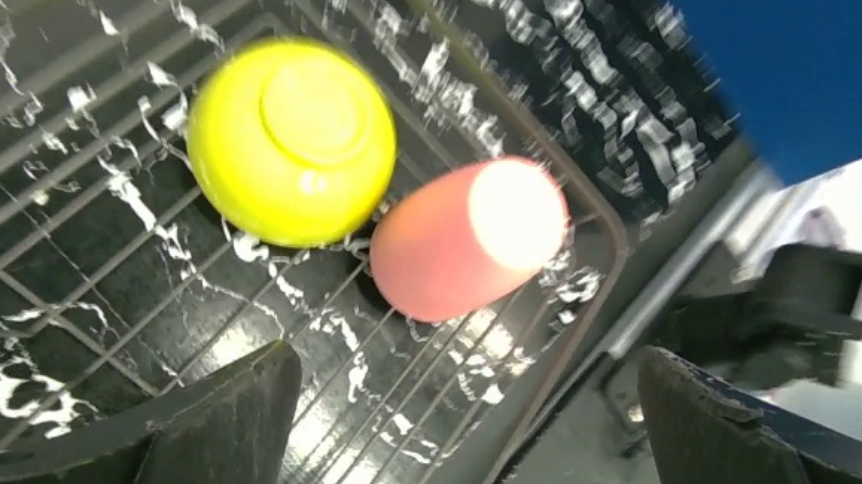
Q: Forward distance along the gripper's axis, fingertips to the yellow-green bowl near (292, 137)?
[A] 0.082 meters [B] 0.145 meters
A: B
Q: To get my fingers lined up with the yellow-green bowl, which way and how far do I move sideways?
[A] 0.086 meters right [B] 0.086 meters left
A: B
